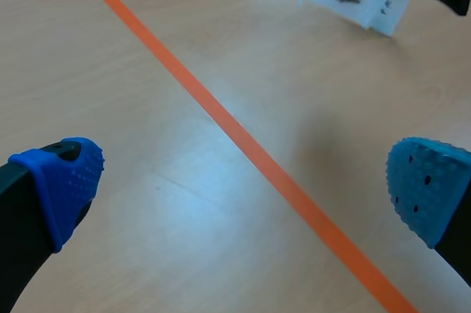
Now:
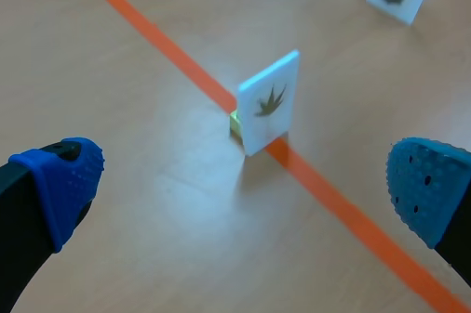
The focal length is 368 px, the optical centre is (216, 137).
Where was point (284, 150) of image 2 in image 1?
[267, 162]
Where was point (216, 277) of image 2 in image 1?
[196, 268]
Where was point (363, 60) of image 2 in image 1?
[346, 88]
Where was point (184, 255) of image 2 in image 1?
[169, 247]
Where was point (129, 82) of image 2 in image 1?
[132, 89]
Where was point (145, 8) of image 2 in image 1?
[152, 25]
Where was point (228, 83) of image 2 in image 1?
[222, 97]
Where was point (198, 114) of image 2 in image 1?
[193, 124]
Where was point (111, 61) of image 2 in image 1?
[117, 70]
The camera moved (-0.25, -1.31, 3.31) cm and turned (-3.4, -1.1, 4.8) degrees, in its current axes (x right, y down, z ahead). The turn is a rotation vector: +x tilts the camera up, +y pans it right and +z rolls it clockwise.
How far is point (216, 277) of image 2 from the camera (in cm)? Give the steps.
Same point in image 1: (196, 268)
Lens distortion: small
Corrected for the turn = (196, 268) rotated by (3.4, 1.1, -4.8) degrees = (213, 245)
Shift in y = 245 − 277 = -32 px
Pixels from centre = 245 − 137 = 108 px
Depth = (focal length × move down − pixels from centre × move ahead) ÷ shift = (368 × (-1.31) − 108 × 3.31) ÷ (-32) = (-482.08 − 357.48) ÷ (-32) = -839.56 ÷ (-32) = 26.2 cm
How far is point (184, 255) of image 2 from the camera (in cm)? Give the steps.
Same point in image 1: (169, 247)
Lens distortion: small
Corrected for the turn = (169, 247) rotated by (3.4, 1.1, -4.8) degrees = (185, 227)
Shift in y = 227 − 255 = -28 px
Pixels from centre = 227 − 137 = 90 px
Depth = (focal length × move down − pixels from centre × move ahead) ÷ shift = (368 × (-1.31) − 90 × 3.31) ÷ (-28) = (-482.08 − 297.9) ÷ (-28) = -779.98 ÷ (-28) = 27.9 cm
